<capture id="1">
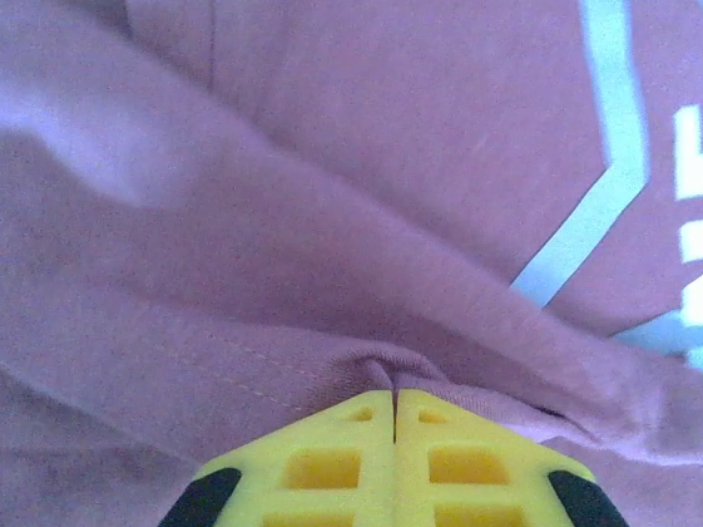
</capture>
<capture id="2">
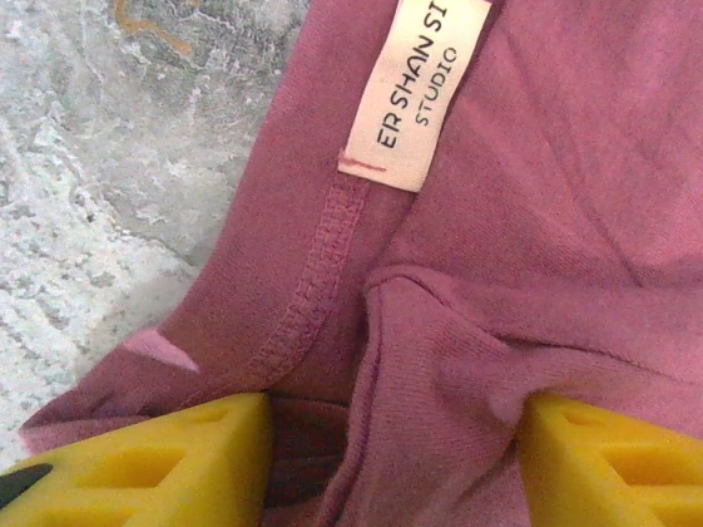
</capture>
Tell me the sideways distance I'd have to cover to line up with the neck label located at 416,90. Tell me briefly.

My estimate is 0.4 cm to the right.

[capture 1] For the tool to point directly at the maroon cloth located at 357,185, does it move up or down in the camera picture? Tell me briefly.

Go up.

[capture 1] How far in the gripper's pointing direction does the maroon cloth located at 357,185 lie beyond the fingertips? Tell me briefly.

Looks like 4.0 cm.

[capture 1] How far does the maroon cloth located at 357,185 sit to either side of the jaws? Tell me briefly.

My estimate is 0.9 cm to the left.

